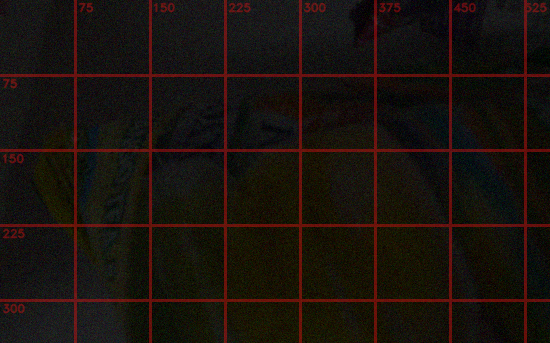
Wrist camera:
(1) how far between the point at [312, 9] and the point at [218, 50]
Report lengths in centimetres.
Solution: ~5 centimetres
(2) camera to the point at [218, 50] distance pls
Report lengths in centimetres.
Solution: ~23 centimetres
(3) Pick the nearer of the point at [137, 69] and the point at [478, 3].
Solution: the point at [478, 3]
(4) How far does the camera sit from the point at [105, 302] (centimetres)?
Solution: ~20 centimetres
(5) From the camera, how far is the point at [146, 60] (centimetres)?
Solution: ~24 centimetres
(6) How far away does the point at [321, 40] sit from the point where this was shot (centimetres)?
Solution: ~22 centimetres
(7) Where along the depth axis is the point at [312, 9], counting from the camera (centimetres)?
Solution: ~23 centimetres
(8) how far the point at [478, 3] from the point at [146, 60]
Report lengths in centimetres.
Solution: ~16 centimetres
